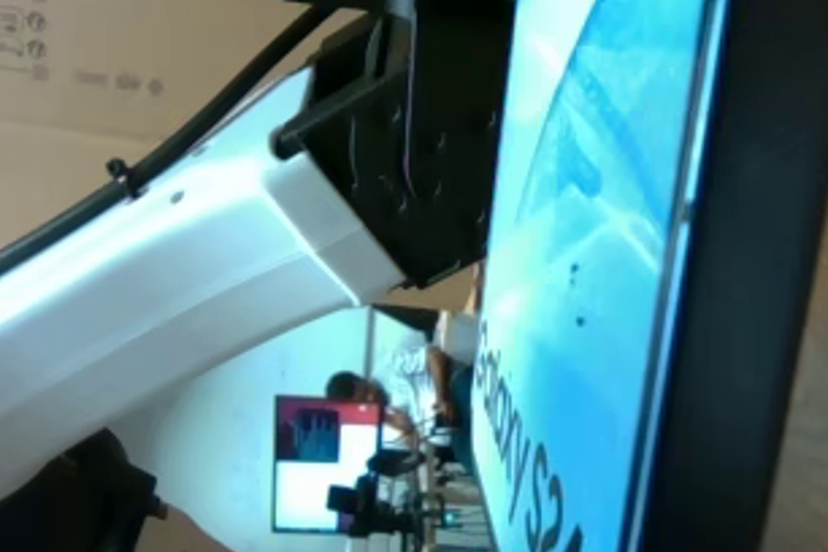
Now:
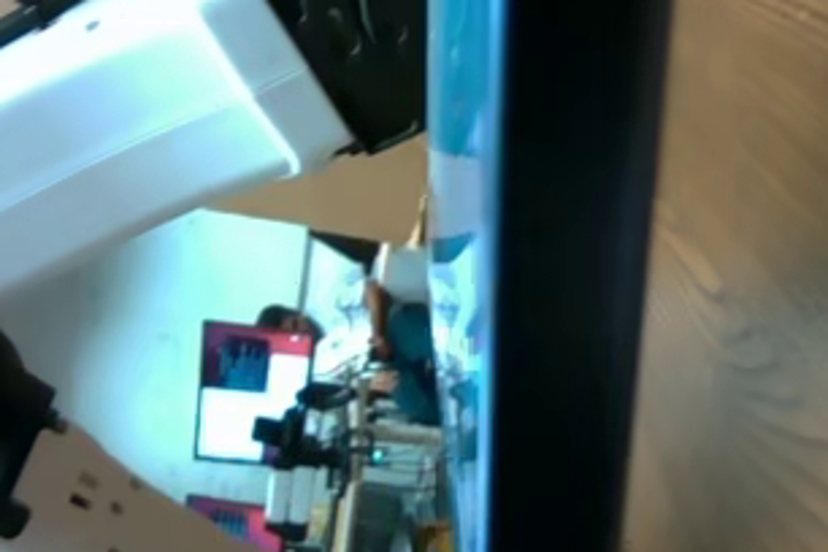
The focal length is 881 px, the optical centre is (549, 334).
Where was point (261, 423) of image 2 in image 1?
[334, 492]
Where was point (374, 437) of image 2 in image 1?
[445, 499]
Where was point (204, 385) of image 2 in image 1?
[278, 459]
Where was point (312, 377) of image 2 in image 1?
[381, 444]
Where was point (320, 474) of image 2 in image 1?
[394, 540]
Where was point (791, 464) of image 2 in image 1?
out of view
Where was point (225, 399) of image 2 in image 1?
[299, 470]
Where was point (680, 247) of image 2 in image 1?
hidden
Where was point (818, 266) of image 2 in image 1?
out of view
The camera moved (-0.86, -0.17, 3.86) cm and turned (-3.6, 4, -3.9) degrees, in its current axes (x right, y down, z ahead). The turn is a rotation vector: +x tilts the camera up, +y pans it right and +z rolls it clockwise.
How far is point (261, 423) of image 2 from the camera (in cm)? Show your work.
In image 1: (334, 492)
Lens distortion: small
With the camera's turn undone = (334, 492) rotated by (3.6, -4, 3.9) degrees = (261, 421)
Parallax in y = 421 - 423 = -2 px, too small to triangulate
Depth ≈ 313.7 cm
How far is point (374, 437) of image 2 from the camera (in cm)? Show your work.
In image 1: (445, 499)
Lens distortion: small
With the camera's turn undone = (445, 499) rotated by (3.6, -4, 3.9) degrees = (374, 434)
Parallax in y = 434 - 437 = -3 px, too small to triangulate
Depth ≈ 306.5 cm
